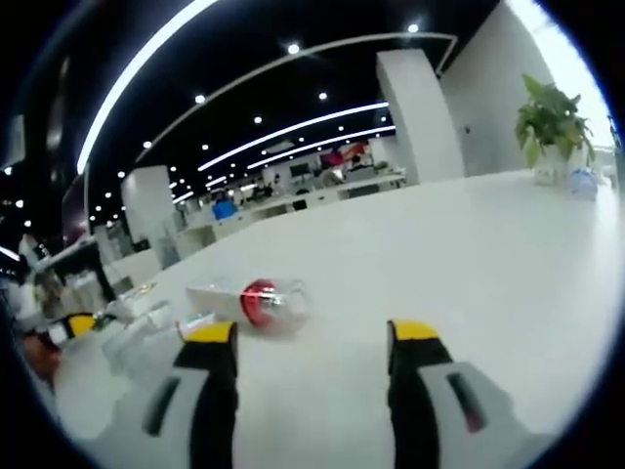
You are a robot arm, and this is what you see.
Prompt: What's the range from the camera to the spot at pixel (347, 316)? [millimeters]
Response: ~163 mm

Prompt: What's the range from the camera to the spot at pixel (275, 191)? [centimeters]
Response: ~493.2 cm

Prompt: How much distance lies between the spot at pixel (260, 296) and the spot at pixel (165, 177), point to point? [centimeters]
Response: ~486.5 cm

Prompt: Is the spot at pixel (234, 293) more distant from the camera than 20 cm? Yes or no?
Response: No

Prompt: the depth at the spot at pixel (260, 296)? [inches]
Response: ~6.4 in

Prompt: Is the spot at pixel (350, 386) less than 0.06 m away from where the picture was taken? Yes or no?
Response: No

